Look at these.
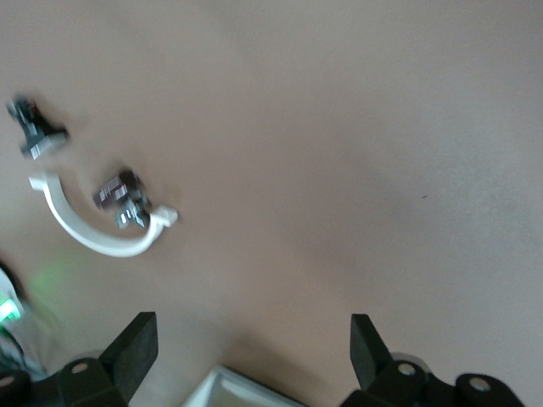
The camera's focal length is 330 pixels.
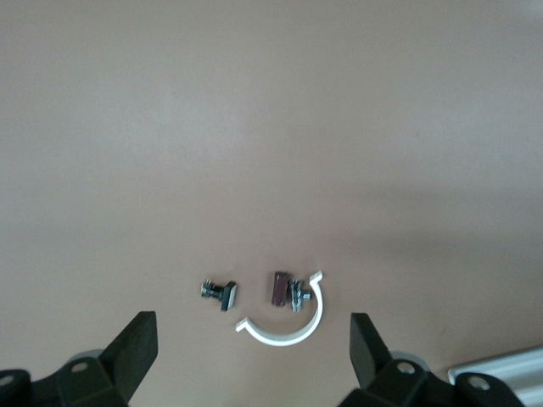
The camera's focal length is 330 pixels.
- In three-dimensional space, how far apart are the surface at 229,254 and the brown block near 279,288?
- The distance is about 115 mm.
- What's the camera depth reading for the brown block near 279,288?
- Roughly 614 mm.
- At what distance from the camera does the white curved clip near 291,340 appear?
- It's roughly 639 mm from the lens.
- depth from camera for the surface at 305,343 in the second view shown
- 657 mm.
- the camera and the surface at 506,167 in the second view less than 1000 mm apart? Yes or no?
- Yes
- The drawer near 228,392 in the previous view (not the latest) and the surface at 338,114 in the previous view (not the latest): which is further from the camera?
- That's the drawer near 228,392 in the previous view (not the latest).
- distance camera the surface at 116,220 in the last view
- The depth is 636 mm.
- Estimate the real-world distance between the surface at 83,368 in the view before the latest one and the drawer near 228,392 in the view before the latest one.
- Around 563 mm, point to point.
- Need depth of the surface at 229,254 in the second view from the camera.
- 635 mm from the camera.
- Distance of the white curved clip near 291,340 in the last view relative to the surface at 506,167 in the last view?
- I'd say 509 mm.
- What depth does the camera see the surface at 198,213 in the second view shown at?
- 626 mm.
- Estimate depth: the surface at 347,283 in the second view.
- Depth: 632 mm.
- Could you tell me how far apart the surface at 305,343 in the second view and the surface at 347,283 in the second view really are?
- It comes to 151 mm.
